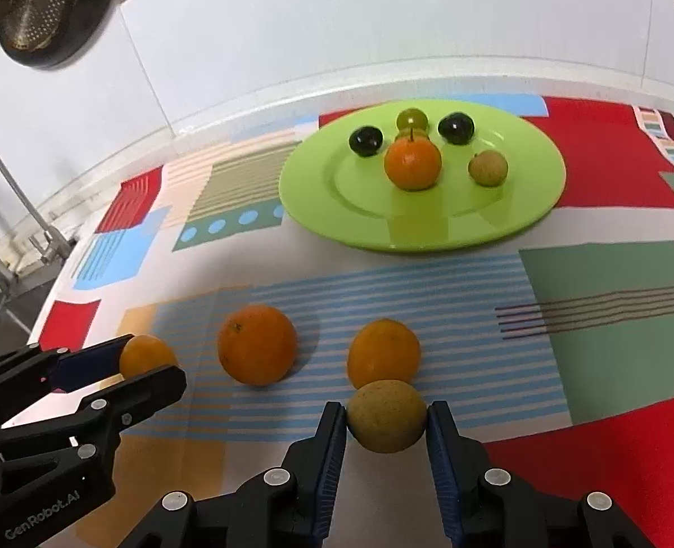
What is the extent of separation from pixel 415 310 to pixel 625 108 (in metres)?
0.367

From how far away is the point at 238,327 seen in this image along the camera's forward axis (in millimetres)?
156

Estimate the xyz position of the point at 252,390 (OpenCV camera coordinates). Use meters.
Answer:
(-0.045, 0.059, 0.169)

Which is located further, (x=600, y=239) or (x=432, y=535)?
(x=600, y=239)

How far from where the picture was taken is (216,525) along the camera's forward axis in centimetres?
6.0

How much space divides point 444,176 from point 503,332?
0.132 m

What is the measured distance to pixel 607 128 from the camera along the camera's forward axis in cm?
25.4

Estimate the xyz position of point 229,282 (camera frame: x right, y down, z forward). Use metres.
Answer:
(-0.074, 0.005, 0.229)

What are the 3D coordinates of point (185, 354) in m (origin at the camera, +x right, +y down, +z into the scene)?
(-0.096, 0.047, 0.198)

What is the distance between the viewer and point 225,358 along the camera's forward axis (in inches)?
6.13

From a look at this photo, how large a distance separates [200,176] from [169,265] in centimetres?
13.9

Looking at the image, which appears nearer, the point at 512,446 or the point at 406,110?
the point at 512,446

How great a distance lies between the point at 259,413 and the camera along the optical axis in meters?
0.160

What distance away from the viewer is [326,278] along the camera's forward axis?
0.207 metres

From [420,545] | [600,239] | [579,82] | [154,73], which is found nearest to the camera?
[420,545]

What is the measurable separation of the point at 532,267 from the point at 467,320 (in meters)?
0.055

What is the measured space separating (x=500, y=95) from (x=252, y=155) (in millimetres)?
266

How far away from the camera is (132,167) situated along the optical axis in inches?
15.46

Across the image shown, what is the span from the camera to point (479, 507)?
0.060m

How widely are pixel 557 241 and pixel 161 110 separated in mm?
432

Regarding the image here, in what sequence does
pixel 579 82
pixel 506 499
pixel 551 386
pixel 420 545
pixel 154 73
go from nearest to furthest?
1. pixel 506 499
2. pixel 420 545
3. pixel 551 386
4. pixel 579 82
5. pixel 154 73

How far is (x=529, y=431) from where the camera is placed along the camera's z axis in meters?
0.120

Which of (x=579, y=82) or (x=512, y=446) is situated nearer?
(x=512, y=446)
